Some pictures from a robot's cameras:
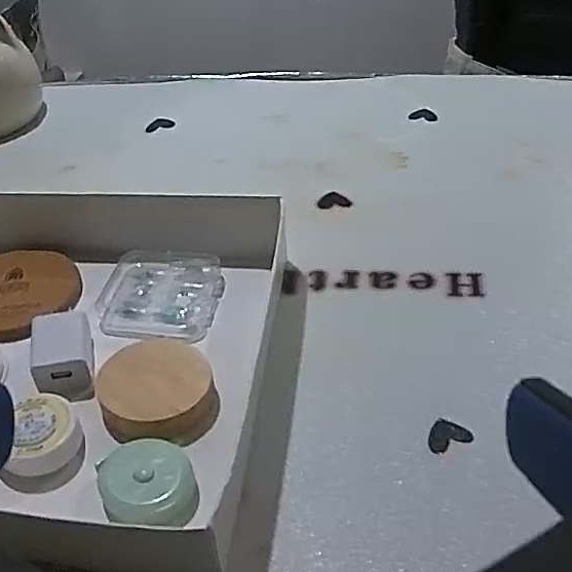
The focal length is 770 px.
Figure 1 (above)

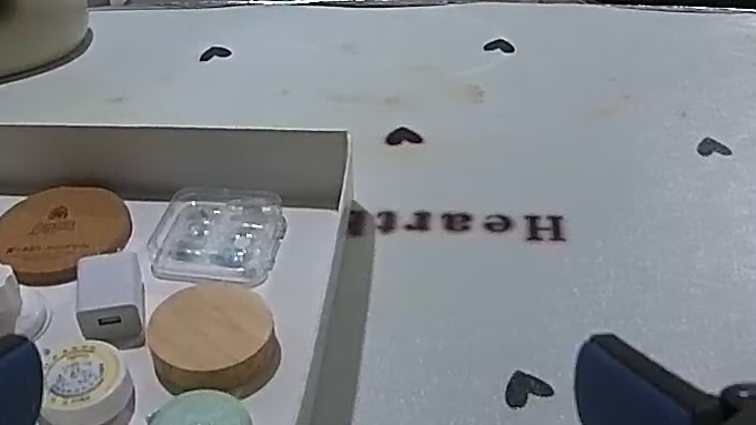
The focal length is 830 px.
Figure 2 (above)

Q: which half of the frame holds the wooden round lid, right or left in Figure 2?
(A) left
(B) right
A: A
